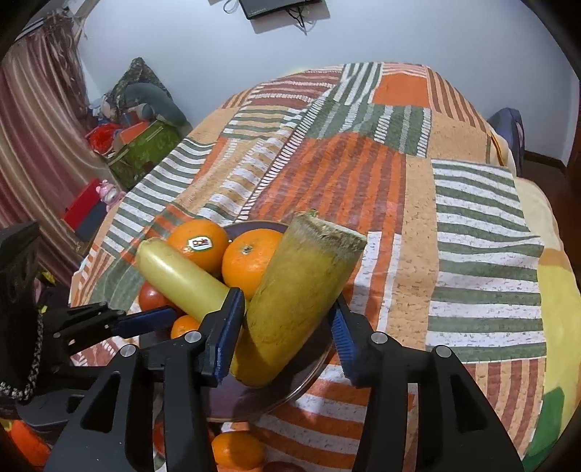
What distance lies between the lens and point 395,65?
1.322ft

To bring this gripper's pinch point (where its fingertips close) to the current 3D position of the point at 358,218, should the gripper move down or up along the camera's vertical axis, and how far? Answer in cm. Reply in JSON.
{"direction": "up", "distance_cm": 5.7}

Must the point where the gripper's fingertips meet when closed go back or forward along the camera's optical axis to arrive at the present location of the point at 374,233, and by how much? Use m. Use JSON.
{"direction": "forward", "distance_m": 0.057}

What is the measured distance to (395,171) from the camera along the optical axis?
228 mm

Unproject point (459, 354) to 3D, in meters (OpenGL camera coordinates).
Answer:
(0.125, -0.081, -0.107)

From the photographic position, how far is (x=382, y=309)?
0.147 meters

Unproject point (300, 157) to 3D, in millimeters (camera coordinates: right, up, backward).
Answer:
(23, 116, -297)

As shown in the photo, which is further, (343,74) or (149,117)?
(149,117)

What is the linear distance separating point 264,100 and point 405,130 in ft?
0.995

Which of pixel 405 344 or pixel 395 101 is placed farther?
pixel 395 101

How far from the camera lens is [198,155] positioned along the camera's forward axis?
0.408m

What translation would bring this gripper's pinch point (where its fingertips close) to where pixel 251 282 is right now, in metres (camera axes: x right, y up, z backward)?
(-0.024, 0.007, -0.025)

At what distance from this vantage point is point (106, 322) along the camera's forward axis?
0.123 m

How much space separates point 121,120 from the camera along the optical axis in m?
1.081

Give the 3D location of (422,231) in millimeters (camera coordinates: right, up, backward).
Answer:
(123, 8, -172)

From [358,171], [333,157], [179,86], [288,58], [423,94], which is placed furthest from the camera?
[179,86]

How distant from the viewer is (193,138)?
42.3 centimetres

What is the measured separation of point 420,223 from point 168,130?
1.670 metres

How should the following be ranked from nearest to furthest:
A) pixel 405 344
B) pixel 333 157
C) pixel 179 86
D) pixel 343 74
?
pixel 405 344 < pixel 333 157 < pixel 343 74 < pixel 179 86

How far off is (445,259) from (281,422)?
0.168 meters

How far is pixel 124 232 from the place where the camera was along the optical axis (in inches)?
12.89

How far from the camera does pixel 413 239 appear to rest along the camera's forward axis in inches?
6.62

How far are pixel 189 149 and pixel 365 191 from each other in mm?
368

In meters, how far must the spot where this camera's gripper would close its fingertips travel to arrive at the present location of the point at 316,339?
0.035

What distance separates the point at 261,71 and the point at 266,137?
100.0 cm

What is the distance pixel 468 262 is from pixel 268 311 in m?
0.157
